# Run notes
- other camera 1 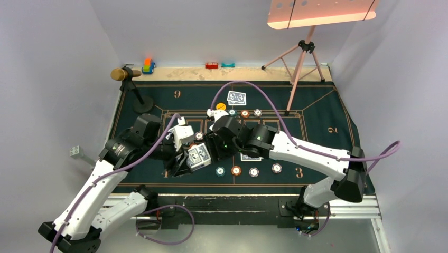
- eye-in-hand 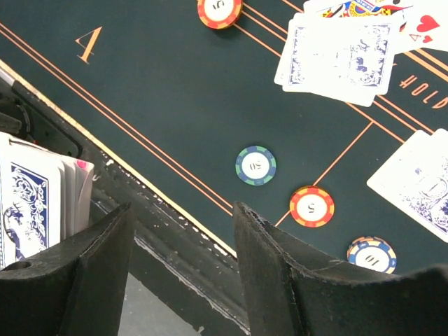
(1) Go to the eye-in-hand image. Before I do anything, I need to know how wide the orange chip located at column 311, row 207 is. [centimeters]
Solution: 4.1
